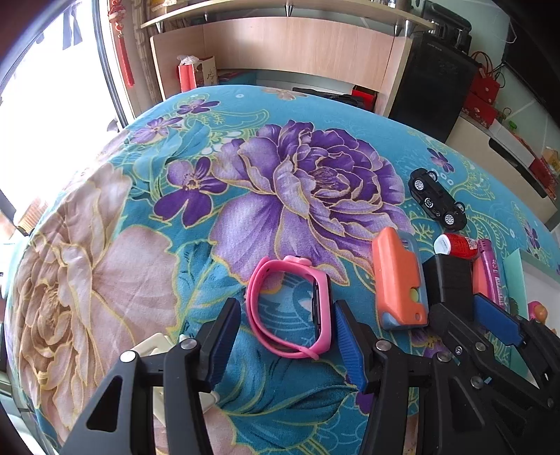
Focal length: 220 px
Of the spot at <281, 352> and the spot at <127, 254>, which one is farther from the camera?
spot at <127, 254>
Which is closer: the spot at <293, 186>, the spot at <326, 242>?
spot at <326, 242>
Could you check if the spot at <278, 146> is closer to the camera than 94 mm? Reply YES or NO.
NO
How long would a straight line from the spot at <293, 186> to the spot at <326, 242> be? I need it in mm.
59
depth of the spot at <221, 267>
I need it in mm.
140
